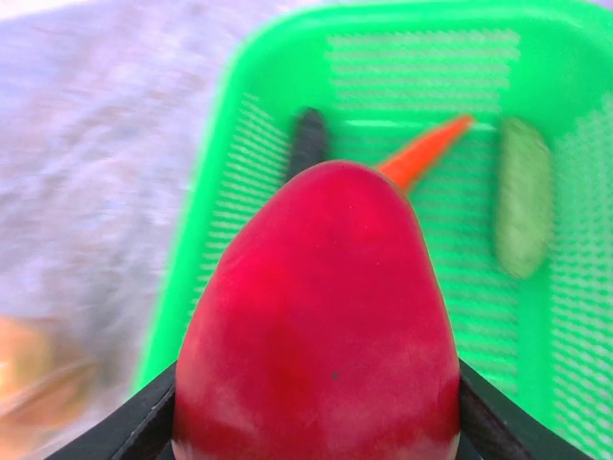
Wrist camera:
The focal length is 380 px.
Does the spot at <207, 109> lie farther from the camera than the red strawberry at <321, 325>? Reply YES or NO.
YES

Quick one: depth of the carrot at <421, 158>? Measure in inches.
11.5 inches

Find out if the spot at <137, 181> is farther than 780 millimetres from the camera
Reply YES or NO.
NO

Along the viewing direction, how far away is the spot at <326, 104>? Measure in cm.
32.5 centimetres

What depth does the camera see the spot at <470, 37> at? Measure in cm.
25.6 centimetres

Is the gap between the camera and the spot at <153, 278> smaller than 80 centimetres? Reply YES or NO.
YES

